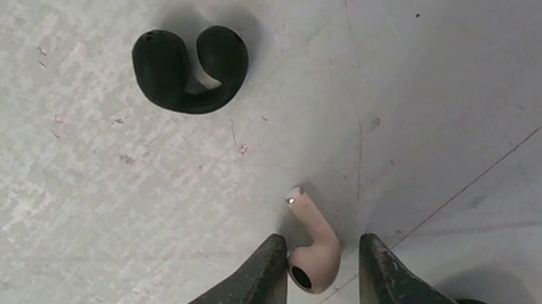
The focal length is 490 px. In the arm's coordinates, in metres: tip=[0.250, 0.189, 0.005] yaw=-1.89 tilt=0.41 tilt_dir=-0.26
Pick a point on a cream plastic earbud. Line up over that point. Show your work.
Cream plastic earbud: pixel (314, 260)
Spot straight below the gripper: (321, 245)
Gap right in the picture ≈ -0.002 m
Gap up in the picture ≈ -0.002 m
Picture right, in the arm's axes = (cos(yaw), sin(yaw)) = (cos(-1.89), sin(-1.89)) = (-0.314, -0.949)
Picture up, in the arm's axes = (-sin(yaw), cos(yaw)) = (0.949, -0.314)
Move = gap right × picture right + gap up × picture up = -0.002 × (-0.314, -0.949) + (-0.002) × (0.949, -0.314) = (-0.001, 0.003) m
Goal = tip + move = (0.250, 0.189) + (-0.001, 0.003) = (0.249, 0.192) m
Length of the move = √((-0.001)² + 0.003²) = 0.003 m
Lined up before the move (within 0.02 m)? 0.003 < 0.02, so yes
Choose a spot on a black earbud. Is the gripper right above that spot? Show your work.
Black earbud: pixel (160, 54)
Spot straight below the gripper: (321, 245)
Gap right in the picture ≈ -0.035 m
Gap up in the picture ≈ 0.060 m
Picture right, in the arm's axes = (cos(yaw), sin(yaw)) = (cos(-1.89), sin(-1.89)) = (-0.314, -0.949)
Picture up, in the arm's axes = (-sin(yaw), cos(yaw)) = (0.949, -0.314)
Move = gap right × picture right + gap up × picture up = -0.035 × (-0.314, -0.949) + 0.060 × (0.949, -0.314) = (0.068, 0.014) m
Goal = tip + move = (0.250, 0.189) + (0.068, 0.014) = (0.318, 0.203) m
Length of the move = √(0.068² + 0.014²) = 0.069 m
Lined up (within 0.02 m)? 0.069 ≥ 0.02, so no
